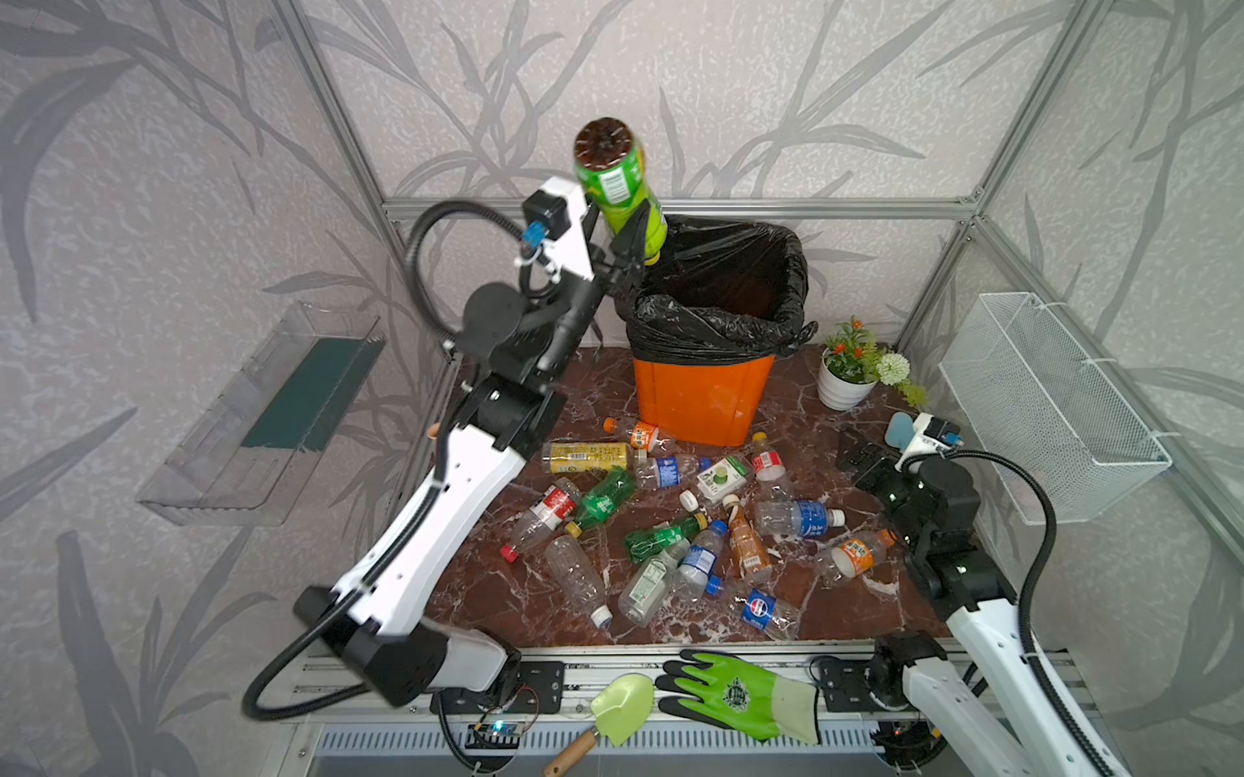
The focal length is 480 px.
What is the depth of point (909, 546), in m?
0.599
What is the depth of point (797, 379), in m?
1.172
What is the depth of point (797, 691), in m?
0.741
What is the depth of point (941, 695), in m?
0.586
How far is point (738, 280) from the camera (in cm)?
98.7
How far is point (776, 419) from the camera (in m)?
1.091
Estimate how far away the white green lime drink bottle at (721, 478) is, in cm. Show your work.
Edges: (698, 494), (744, 463)
Real span: about 11.3 cm
Span in pixels = sqrt((744 - 698)^2 + (494 - 463)^2) = 55 px
Distance = focal length * real span / span in pixels = 480 * 11.3 / 55 = 98.6 cm
